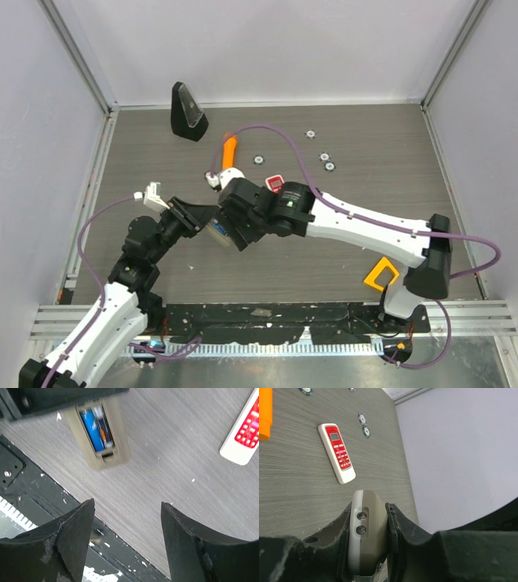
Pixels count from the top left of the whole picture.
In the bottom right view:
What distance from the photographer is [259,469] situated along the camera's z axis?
23.2cm

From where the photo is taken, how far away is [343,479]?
0.37m

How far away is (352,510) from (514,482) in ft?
2.67

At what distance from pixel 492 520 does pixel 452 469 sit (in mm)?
654

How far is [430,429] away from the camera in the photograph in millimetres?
860

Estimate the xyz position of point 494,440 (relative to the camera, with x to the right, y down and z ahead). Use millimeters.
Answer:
(441, -187, 757)

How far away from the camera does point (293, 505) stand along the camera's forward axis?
26.8 centimetres

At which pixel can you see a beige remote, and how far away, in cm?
(369,525), 9.5 cm

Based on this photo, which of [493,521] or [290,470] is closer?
[493,521]

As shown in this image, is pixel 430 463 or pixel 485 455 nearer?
pixel 485 455

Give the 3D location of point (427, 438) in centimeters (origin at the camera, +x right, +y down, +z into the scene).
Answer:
(18.6, -22.6, 86.5)

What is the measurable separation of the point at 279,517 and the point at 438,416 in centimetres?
81.6

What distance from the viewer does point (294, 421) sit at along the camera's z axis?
304 mm

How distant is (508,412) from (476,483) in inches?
12.35

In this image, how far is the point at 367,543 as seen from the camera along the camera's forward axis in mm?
89

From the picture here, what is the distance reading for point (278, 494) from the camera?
249mm

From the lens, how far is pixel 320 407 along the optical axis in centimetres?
37.5

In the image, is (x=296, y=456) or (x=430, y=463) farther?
(x=430, y=463)
